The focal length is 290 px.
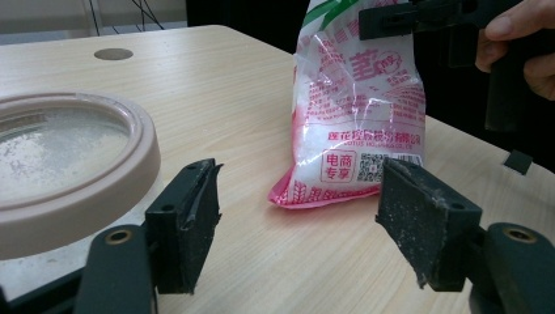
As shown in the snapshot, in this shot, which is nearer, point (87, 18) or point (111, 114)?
point (111, 114)

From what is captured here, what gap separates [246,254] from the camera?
182 millimetres

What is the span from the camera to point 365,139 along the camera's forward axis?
22.2 cm

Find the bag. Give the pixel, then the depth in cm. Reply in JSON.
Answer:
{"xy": [356, 118], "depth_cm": 23.1}

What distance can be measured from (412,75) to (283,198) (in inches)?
5.93

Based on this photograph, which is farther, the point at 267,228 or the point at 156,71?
the point at 156,71

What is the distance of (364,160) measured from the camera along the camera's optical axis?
216 mm

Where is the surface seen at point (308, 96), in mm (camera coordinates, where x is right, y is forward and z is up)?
(26, 242, 52)

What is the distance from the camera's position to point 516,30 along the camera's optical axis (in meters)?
0.193

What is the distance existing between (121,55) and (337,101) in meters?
0.329

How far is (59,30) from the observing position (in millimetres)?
1335

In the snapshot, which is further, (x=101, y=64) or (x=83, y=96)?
(x=101, y=64)

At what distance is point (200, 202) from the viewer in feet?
0.273

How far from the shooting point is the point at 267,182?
0.237 m

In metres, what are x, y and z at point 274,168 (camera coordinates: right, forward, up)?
(-0.003, 0.254, -0.010)

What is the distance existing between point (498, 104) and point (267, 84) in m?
0.262

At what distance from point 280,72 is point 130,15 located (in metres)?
1.364

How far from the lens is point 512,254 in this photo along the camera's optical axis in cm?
5.7
